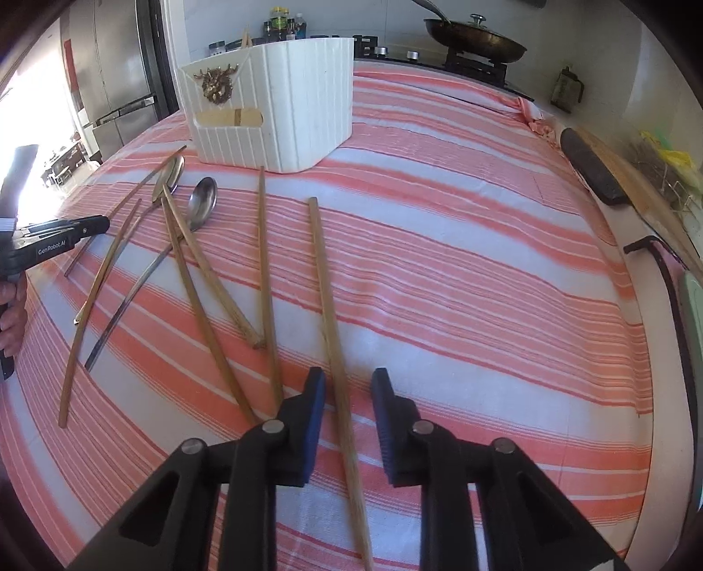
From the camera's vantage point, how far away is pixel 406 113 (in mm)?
328

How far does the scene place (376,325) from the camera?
0.144 meters

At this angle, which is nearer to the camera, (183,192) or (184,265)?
(184,265)

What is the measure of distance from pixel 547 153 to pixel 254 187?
0.464 meters

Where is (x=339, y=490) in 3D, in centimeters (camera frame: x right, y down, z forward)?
(-0.3, 8.3, 9.9)

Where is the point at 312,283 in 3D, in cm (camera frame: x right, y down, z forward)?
(-2.1, -1.1, 15.9)

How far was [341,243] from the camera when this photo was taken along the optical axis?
17.6 centimetres

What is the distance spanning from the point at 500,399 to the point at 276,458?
0.376 feet

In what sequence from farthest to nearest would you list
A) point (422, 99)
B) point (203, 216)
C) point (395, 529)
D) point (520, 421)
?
1. point (422, 99)
2. point (203, 216)
3. point (520, 421)
4. point (395, 529)

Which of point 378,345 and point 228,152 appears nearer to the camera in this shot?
point 378,345

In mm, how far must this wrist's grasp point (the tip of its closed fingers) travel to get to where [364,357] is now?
13

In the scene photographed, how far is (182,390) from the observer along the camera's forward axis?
0.120m

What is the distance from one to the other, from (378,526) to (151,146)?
0.555 metres

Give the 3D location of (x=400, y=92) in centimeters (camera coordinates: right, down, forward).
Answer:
(10.8, -42.3, 41.2)

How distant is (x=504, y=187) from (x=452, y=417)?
230 millimetres

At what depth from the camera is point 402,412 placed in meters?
0.087

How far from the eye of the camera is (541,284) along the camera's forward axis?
16.0cm

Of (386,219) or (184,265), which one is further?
(386,219)

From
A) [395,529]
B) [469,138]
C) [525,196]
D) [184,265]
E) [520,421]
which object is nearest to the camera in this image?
[395,529]

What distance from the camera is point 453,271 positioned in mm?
165

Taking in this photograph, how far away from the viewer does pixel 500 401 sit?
0.119 m

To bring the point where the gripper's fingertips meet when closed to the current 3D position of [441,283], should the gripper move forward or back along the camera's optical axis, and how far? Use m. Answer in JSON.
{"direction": "forward", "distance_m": 0.030}

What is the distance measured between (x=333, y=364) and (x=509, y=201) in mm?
220

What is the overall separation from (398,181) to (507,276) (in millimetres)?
123

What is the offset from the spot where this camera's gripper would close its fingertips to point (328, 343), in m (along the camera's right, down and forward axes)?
(-0.011, -0.016, 0.008)

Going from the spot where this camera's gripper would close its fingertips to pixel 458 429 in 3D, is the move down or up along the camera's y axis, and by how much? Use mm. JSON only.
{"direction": "down", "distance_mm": 25}

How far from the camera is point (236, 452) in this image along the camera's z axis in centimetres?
6.4
